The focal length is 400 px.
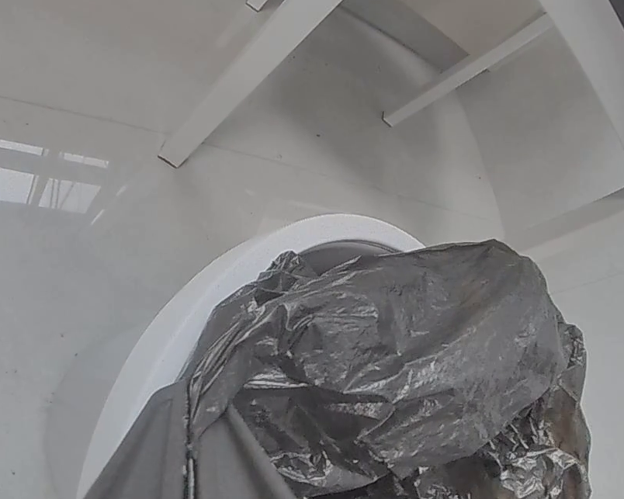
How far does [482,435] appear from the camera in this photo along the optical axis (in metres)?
0.116

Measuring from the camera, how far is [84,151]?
1.096 feet

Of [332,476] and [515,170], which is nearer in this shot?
[332,476]

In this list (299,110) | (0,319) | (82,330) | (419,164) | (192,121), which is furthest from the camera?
(419,164)

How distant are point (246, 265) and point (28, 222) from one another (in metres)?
0.274

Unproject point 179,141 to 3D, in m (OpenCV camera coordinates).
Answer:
(-0.128, -0.107, 0.372)

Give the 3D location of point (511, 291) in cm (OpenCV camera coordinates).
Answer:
(6.7, 1.5, 13.5)

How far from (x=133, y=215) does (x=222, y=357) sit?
319 millimetres

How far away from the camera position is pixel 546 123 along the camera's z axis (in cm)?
93.9

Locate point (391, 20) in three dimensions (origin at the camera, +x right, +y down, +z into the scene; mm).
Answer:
(212, -517, 866)

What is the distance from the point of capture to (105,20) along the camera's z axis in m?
0.385

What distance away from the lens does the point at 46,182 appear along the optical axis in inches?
11.85

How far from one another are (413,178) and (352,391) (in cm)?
71.1

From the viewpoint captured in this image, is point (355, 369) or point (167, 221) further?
point (167, 221)

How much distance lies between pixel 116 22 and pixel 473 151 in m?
0.919

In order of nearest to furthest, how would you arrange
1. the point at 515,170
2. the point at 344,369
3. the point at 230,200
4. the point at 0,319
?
the point at 344,369
the point at 0,319
the point at 230,200
the point at 515,170

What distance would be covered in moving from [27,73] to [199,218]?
23.9cm

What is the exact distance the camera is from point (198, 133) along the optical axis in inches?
14.15

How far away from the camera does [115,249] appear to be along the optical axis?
0.338 metres

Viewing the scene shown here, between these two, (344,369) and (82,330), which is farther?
(82,330)

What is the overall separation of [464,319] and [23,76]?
1.366 ft

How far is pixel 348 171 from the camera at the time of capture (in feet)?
2.036

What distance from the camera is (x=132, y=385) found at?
97mm
